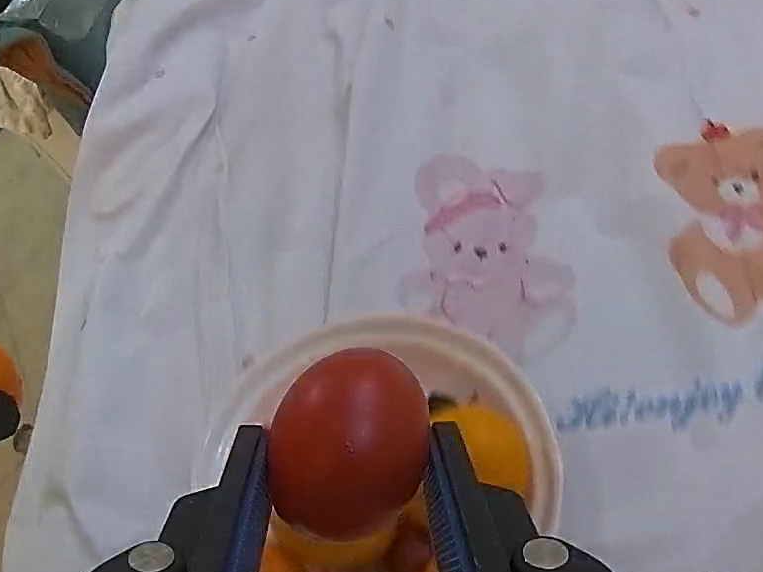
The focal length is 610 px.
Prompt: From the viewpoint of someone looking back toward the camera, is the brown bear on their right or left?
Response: left

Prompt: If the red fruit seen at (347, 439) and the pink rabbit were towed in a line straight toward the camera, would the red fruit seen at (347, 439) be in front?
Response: yes

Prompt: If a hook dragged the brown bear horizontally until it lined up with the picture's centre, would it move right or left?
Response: left

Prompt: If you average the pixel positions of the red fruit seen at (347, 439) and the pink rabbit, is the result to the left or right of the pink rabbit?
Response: left

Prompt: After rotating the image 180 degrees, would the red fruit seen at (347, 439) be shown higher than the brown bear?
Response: yes

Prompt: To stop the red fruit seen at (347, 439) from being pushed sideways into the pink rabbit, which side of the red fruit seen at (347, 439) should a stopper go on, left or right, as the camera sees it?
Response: right

